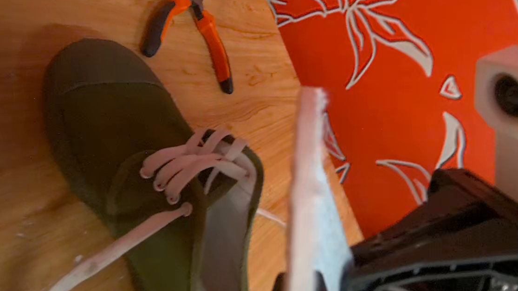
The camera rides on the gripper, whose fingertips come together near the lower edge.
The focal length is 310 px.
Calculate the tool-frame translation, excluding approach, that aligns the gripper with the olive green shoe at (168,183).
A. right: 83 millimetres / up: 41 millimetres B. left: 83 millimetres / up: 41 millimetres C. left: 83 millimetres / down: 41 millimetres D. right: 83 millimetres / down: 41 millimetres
C. left: 83 millimetres / down: 41 millimetres

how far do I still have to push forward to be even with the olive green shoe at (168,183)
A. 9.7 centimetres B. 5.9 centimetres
A. 9.7 centimetres

